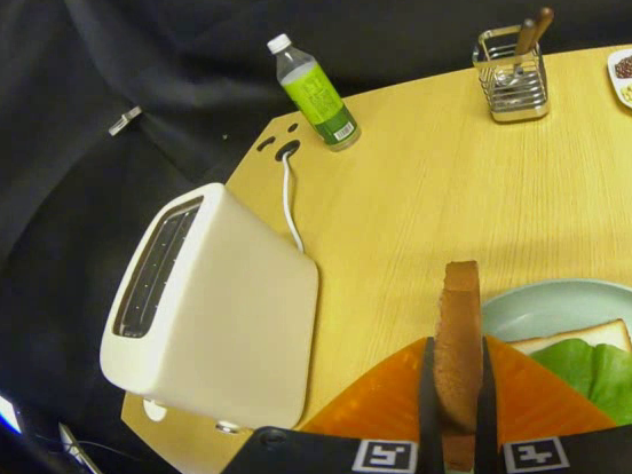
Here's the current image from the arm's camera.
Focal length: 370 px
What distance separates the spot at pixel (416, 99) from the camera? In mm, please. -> approximately 550 mm
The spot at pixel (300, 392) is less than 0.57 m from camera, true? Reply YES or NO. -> YES
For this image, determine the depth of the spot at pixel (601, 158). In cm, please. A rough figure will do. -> approximately 29 cm
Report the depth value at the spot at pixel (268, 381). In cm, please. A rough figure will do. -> approximately 30 cm
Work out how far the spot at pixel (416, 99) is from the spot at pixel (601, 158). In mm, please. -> approximately 334 mm
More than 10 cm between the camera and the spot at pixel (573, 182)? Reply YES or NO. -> YES
